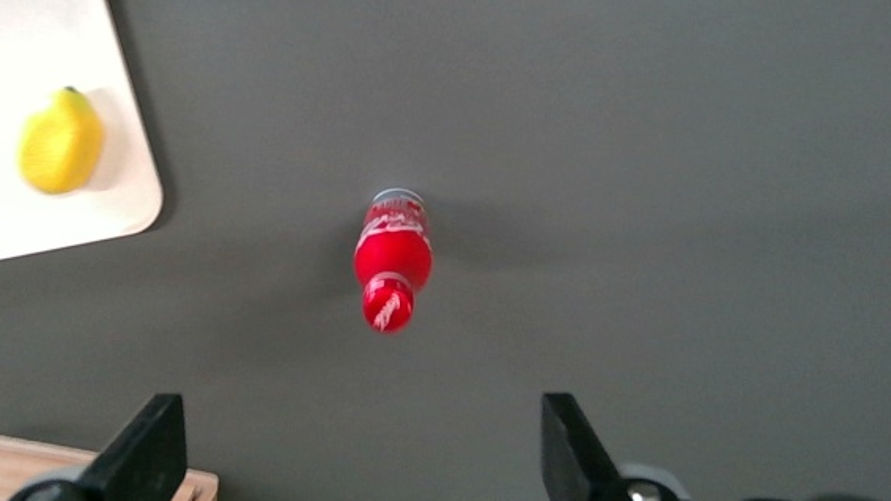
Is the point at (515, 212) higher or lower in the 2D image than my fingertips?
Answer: In the 2D image, the point at (515, 212) appears higher than the fingertips.
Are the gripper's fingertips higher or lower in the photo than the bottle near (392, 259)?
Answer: In the photo, the gripper's fingertips appear lower than the bottle near (392, 259).
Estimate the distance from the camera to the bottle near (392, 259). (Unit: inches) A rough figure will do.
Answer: The camera is 14 inches from the bottle near (392, 259).
